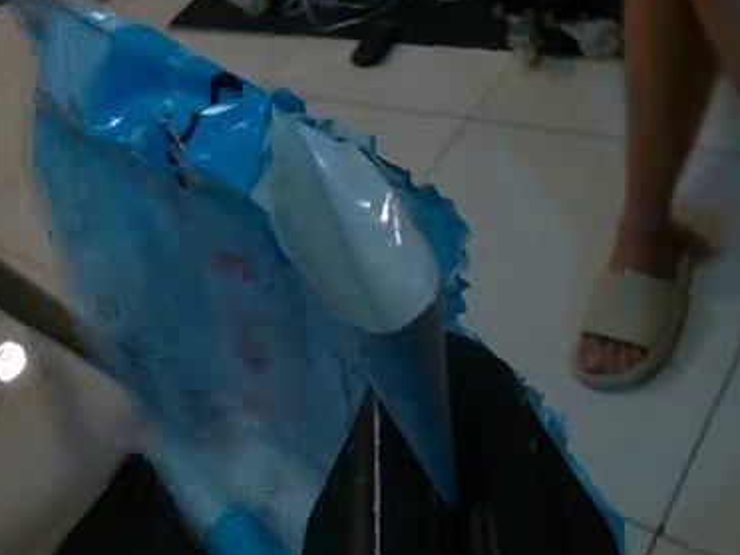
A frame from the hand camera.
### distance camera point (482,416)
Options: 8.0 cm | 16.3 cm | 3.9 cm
8.0 cm

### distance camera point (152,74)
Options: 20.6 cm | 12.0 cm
12.0 cm

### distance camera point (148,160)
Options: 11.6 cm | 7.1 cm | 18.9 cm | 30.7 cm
11.6 cm

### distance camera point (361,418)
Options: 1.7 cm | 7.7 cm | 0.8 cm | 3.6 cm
7.7 cm

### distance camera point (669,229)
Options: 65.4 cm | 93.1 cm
93.1 cm

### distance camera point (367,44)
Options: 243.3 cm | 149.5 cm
149.5 cm

